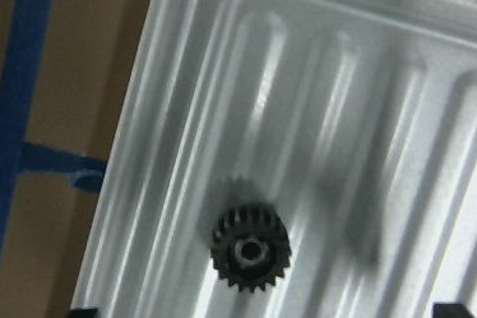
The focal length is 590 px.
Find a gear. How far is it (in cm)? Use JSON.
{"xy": [249, 236], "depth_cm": 15.9}
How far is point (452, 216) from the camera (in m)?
0.167
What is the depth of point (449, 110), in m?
0.163
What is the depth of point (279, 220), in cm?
16.5
